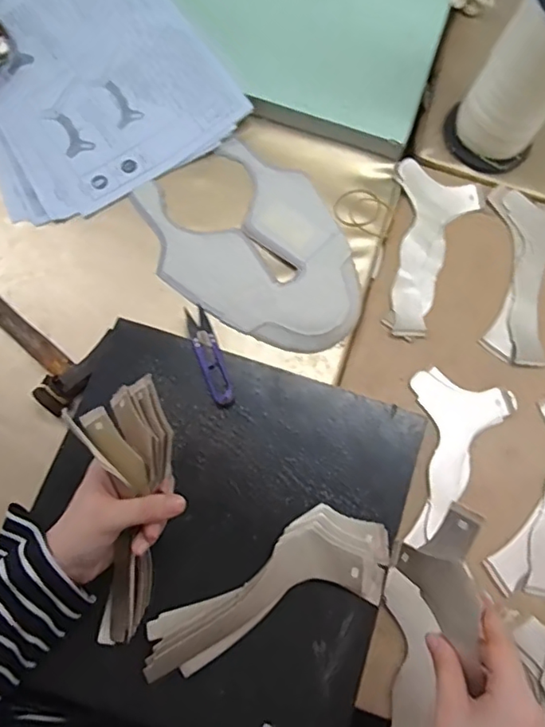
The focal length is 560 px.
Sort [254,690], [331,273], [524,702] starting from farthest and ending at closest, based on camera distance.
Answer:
[331,273], [254,690], [524,702]

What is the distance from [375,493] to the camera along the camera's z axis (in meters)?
0.482

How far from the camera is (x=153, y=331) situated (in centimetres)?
51.7

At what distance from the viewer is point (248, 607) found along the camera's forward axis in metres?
0.447

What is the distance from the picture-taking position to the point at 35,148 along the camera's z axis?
0.576 m

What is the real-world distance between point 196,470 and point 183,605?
0.353 feet

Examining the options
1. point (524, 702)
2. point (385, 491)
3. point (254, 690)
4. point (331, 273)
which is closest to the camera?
point (524, 702)

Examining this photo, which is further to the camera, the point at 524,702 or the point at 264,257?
the point at 264,257

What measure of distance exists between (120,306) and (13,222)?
150mm

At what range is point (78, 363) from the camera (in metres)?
0.505

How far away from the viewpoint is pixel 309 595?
45.3 centimetres

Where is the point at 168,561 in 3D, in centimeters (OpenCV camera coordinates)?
(-8.6, 16.3, 46.2)

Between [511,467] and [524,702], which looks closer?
[524,702]

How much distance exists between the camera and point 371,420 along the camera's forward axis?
0.501 m

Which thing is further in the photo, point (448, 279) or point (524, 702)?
point (448, 279)

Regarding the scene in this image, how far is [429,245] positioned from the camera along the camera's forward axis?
579 millimetres

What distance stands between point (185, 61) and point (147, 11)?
6.7cm

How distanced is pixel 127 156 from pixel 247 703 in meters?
0.515

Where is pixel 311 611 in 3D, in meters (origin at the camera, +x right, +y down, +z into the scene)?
(0.032, 0.200, 0.451)

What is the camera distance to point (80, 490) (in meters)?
0.426

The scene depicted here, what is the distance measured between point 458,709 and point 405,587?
0.135 meters

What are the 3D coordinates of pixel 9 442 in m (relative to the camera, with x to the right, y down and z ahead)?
(-0.237, 0.071, 0.506)

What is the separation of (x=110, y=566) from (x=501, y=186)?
1.744 ft
